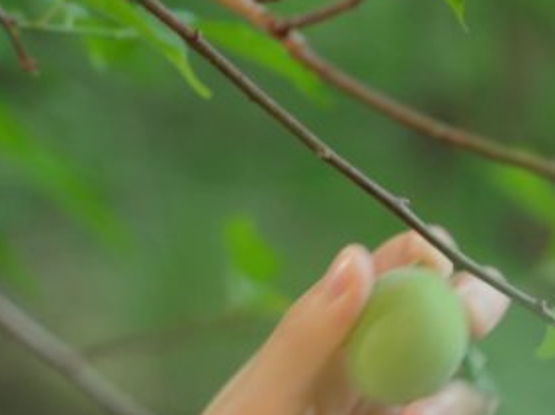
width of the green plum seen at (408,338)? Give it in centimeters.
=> 3
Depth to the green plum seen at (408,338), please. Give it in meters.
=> 0.51
